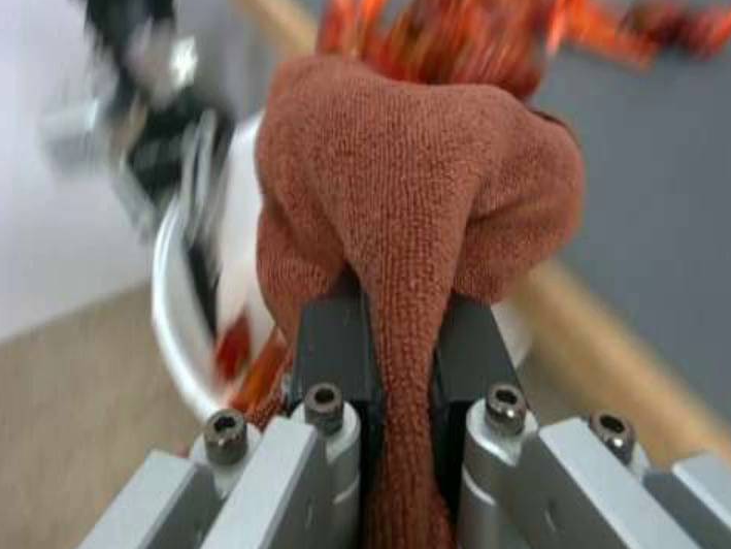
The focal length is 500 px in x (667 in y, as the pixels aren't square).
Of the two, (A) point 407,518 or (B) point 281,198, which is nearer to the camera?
(A) point 407,518

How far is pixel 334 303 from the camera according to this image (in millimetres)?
114

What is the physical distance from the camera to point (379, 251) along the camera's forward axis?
11.1cm

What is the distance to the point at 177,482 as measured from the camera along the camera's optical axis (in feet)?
0.24

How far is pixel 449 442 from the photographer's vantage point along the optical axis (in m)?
0.10

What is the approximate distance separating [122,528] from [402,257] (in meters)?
0.07

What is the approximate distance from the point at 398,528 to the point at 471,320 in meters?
0.04

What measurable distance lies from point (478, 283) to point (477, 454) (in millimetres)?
59

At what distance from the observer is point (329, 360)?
0.10 metres

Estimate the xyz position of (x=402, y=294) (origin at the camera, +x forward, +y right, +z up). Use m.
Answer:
(0.106, 0.008, -0.003)

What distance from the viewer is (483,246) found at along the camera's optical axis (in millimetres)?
139

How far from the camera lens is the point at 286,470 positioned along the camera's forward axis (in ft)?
0.23

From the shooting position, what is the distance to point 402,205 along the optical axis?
0.371ft

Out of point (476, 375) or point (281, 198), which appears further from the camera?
point (281, 198)

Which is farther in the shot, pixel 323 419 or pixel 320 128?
pixel 320 128

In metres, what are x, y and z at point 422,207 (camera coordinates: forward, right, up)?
(0.112, 0.013, 0.011)
